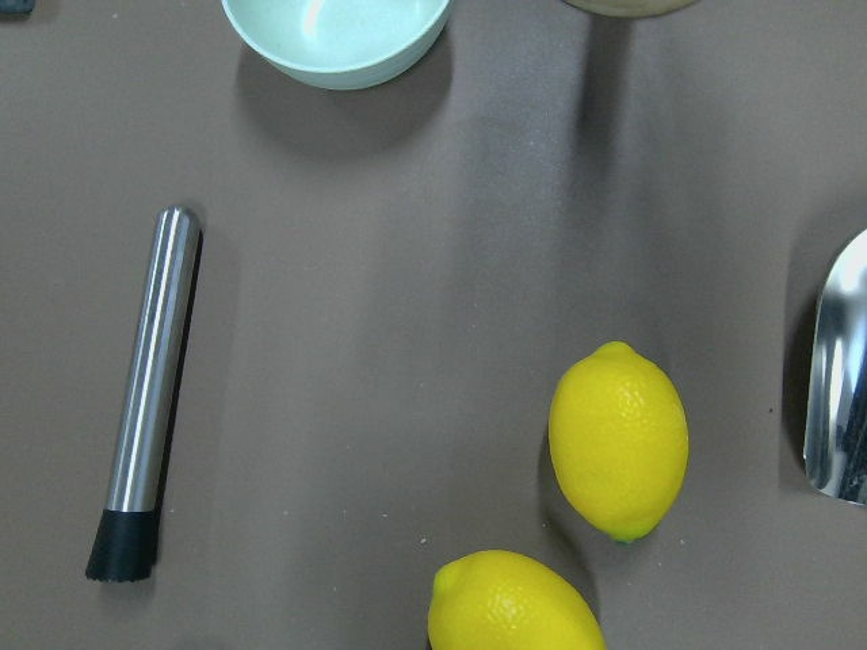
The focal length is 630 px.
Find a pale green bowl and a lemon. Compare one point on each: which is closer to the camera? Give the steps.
Pale green bowl: at (329, 44), depth ≈ 38.7 cm
Lemon: at (618, 439), depth ≈ 27.6 cm
Compare the depths: 27.6 < 38.7
Closer to the camera: lemon
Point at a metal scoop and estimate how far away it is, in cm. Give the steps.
Pixel: (835, 439)
Edges: (835, 262), (835, 496)
Size in the image = 496 - 262 = 234 px
Physical size ≈ 11.9 cm
Distance = focal length · physical size / size in the image = 630 · 11.9 / 234 = 32.0 cm
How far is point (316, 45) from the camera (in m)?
0.386
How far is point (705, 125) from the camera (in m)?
0.361
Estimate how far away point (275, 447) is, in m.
0.352
